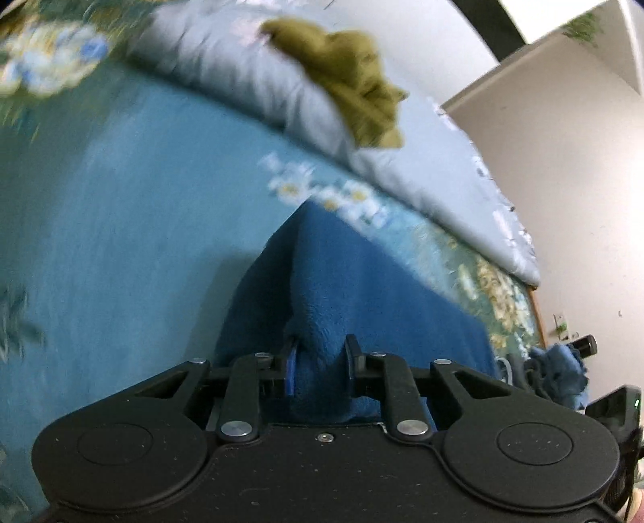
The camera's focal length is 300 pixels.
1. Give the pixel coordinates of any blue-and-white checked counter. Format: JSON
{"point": null}
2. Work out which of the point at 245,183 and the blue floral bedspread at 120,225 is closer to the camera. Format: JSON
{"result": "blue floral bedspread at 120,225"}
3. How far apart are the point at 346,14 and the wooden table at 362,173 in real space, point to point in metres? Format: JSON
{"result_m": null}
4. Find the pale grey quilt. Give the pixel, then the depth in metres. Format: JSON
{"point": [250, 76], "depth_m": 0.324}
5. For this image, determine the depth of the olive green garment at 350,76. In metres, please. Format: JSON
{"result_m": 0.392}
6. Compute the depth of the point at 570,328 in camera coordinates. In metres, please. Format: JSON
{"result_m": 1.624}
